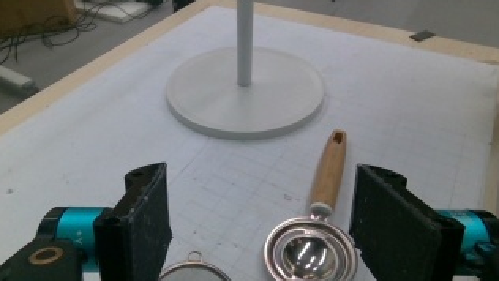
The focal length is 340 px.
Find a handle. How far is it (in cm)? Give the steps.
Location: (330, 166)
Edges: (317, 170), (342, 176)
Apparent span = √((342 − 317)² + (176 − 170)²) = 26 px
Real span ≈ 2.4 cm
Distance = focal length × real span ÷ apparent span = 340 × 2.4 ÷ 26 = 31.4 cm
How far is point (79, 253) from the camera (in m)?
0.070
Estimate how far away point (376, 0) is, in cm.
222.6
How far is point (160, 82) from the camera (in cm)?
48.5
